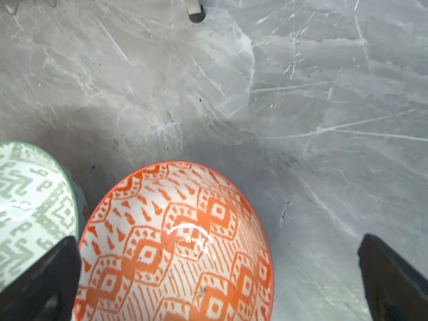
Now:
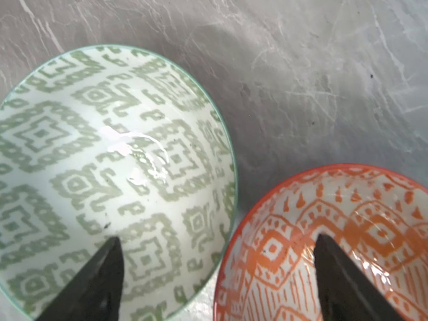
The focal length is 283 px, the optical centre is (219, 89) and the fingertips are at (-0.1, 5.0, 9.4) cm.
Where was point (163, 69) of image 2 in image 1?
[23, 150]
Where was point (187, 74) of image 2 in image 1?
[36, 147]
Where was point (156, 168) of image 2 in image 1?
[56, 224]
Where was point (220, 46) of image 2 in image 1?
[91, 118]
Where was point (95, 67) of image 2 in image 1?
out of view
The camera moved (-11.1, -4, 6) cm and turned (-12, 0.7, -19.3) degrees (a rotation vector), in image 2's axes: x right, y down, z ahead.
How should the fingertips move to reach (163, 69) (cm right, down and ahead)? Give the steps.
Same point in image 1: (23, 150)
Lens distortion: small
With the camera's turn undone = (23, 150) rotated by (12, -0.7, 19.3) degrees = (18, 22)
Shift in x = 18 - 163 = -145 px
Pixels from centre = 18 - 219 = -201 px
Depth = (focal length * move right - pixels from centre * move ahead) / shift = (283 * (-11.1) - (-201) * 6) / (-145) = (-3141.3 - (-1206)) / (-145) = -1935.3 / (-145) = 13.3 cm
Right of the camera = (x - centre x) * depth / focal length = (163 - 219) * 13.3 / 283 = -2.6 cm
Down from the camera = (y - centre y) * depth / focal length = (69 - 89) * 13.3 / 283 = -0.9 cm
Offset = (right, down, depth) - fingertips = (-2.6, -0.9, 13.3) - (-0.1, 5.0, 9.4) = (-2.5, -5.9, 3.9) cm
Is that point where the fingertips would close? no
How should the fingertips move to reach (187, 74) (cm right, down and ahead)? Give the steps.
Same point in image 1: (36, 147)
Lens distortion: small
With the camera's turn undone = (36, 147) rotated by (12, -0.7, 19.3) degrees = (32, 24)
Shift in x = 32 - 187 = -155 px
Pixels from centre = 32 - 219 = -187 px
Depth = (focal length * move right - pixels from centre * move ahead) / shift = (283 * (-11.1) - (-187) * 6) / (-155) = (-3141.3 - (-1122)) / (-155) = -2019.3 / (-155) = 13.0 cm
Right of the camera = (x - centre x) * depth / focal length = (187 - 219) * 13.0 / 283 = -1.5 cm
Down from the camera = (y - centre y) * depth / focal length = (74 - 89) * 13.0 / 283 = -0.7 cm
Offset = (right, down, depth) - fingertips = (-1.5, -0.7, 13.0) - (-0.1, 5.0, 9.4) = (-1.4, -5.7, 3.6) cm
Is that point where the fingertips would close? no
